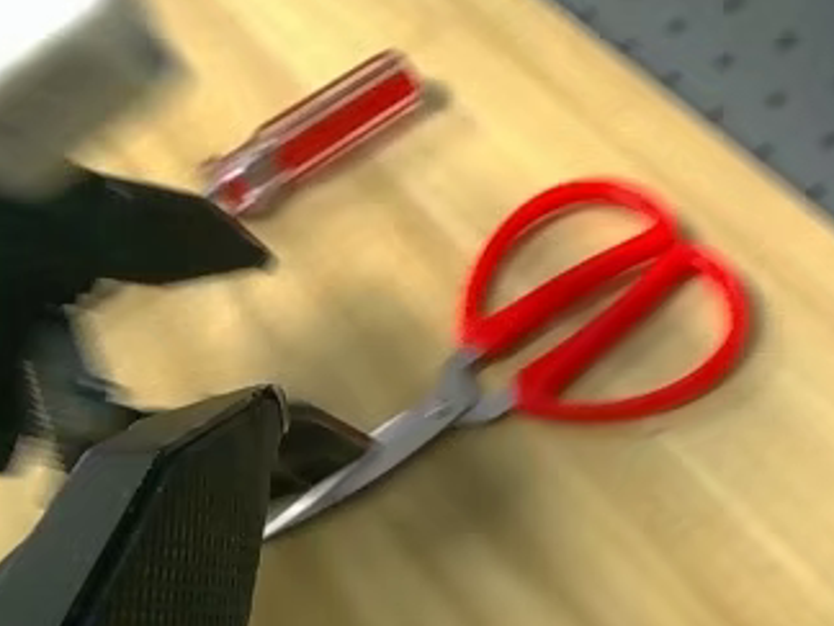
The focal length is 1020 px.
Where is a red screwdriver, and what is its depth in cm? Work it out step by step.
Position in the image: (317, 135)
Edges: (295, 106), (331, 162)
Apparent size = √((331 − 295)² + (162 − 106)²) = 67 px
Physical size ≈ 2.4 cm
Distance from the camera = focal length × physical size / apparent size = 1020 × 2.4 / 67 = 36.5 cm
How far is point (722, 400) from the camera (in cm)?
30.6
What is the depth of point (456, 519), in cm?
29.0
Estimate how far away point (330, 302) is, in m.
0.336
